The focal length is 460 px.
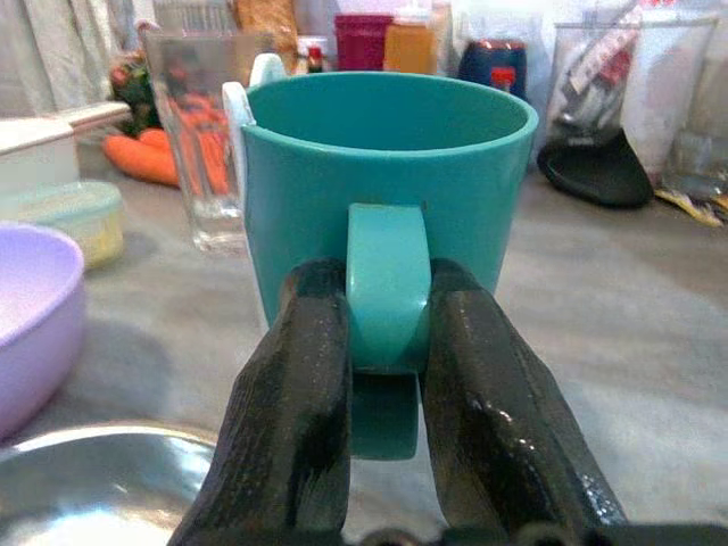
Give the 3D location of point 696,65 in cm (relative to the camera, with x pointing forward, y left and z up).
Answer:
(41.2, -29.6, 18.0)

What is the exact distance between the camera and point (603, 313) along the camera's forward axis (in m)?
0.275

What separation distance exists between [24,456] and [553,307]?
26.2cm

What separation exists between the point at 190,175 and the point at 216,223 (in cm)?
3.8

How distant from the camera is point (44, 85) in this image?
84.4 centimetres

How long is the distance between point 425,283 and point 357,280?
0.037 feet

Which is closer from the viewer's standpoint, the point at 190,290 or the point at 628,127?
the point at 190,290

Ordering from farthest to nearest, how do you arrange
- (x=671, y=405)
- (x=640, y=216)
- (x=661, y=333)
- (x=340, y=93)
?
(x=640, y=216) → (x=661, y=333) → (x=671, y=405) → (x=340, y=93)

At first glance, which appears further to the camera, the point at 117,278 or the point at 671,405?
the point at 117,278

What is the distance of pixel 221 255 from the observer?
0.342 meters

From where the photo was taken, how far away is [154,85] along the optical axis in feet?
0.937

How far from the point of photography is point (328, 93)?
6.35 inches

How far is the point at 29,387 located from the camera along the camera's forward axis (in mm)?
164

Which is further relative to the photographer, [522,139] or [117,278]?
[117,278]

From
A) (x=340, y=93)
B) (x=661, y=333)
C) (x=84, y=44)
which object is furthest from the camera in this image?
(x=84, y=44)

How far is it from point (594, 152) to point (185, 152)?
14.01 inches

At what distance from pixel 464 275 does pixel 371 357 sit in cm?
2.2

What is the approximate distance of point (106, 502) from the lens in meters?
0.147

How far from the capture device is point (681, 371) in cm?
22.9

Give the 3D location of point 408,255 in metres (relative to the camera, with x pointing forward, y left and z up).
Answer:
(0.082, -0.008, 0.002)

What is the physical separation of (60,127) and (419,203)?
48.0cm

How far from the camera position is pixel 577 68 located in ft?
1.509

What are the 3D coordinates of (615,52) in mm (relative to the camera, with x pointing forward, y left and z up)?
(428, -234, 199)
